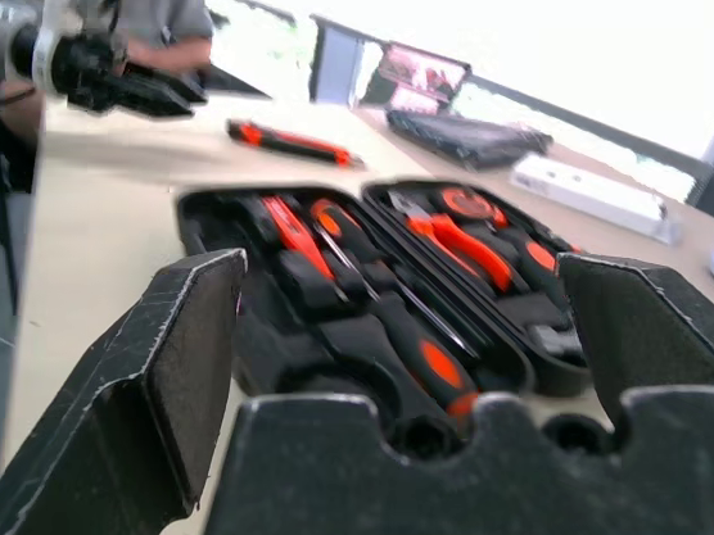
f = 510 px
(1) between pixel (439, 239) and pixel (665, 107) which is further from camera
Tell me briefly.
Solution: That would be pixel (665, 107).
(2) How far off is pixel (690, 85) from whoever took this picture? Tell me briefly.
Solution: 792 mm.
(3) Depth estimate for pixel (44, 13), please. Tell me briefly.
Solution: 418 mm from the camera.
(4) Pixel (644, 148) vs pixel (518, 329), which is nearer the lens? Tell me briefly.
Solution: That's pixel (518, 329).
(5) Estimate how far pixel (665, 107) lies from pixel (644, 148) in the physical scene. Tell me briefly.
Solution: About 73 mm.
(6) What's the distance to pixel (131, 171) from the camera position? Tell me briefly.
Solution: 426 mm from the camera.
